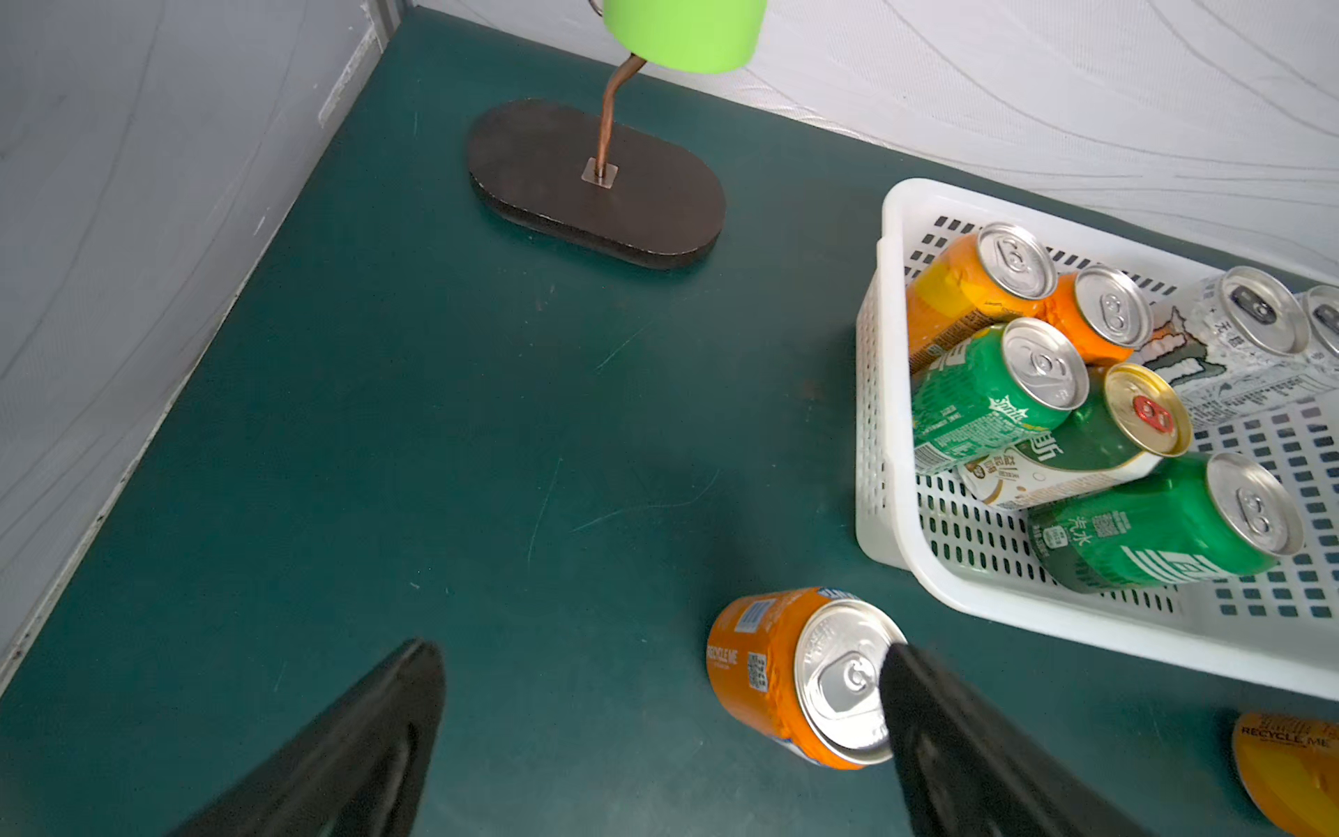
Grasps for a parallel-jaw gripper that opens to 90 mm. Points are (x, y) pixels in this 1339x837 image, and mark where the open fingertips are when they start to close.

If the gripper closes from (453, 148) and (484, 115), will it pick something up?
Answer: No

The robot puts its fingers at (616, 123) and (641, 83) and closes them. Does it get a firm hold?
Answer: Yes

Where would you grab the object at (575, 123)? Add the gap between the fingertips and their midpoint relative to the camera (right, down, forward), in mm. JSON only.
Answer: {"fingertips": [[596, 86], [653, 104]], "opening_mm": 41, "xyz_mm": [-26, -202, 326]}

